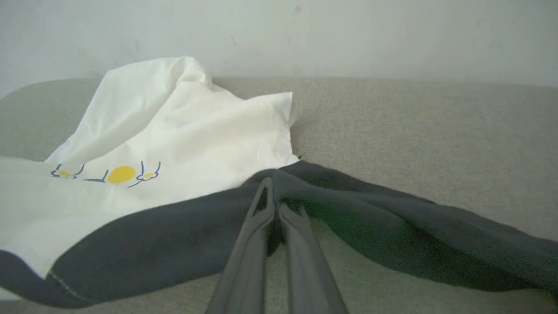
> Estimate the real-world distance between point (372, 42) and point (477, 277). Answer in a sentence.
They're about 344 millimeters apart.
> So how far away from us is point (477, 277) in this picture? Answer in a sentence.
It's about 129 millimeters away.
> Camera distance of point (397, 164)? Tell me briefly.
Roughly 198 millimeters.
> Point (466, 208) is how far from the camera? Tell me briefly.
About 165 millimeters.
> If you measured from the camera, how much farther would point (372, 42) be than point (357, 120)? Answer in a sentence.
It's 106 millimeters deeper.
